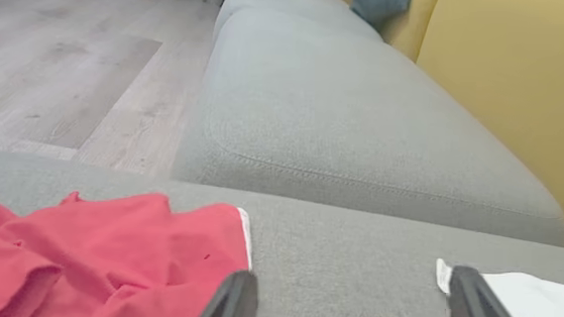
Please determine how far apart pixel [467, 223] and pixel [307, 27] are. Give it in centimetres. A rough figure will do. Number only. Answer: 86
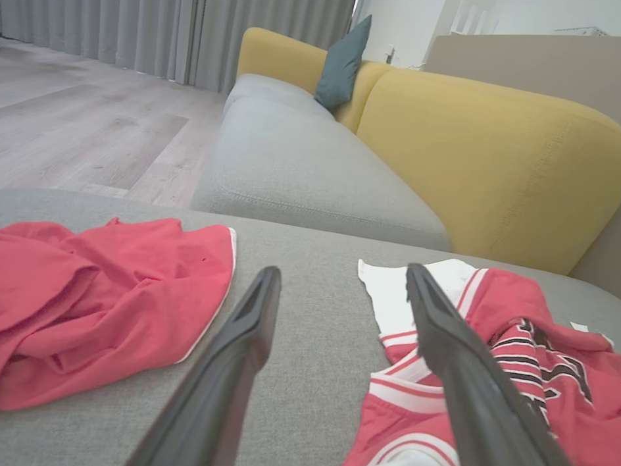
Please determine how far apart the grey seat @ [295, 160] and pixel [477, 416] are. Give it in centimetres. A rough figure will do. Number only. Answer: 72
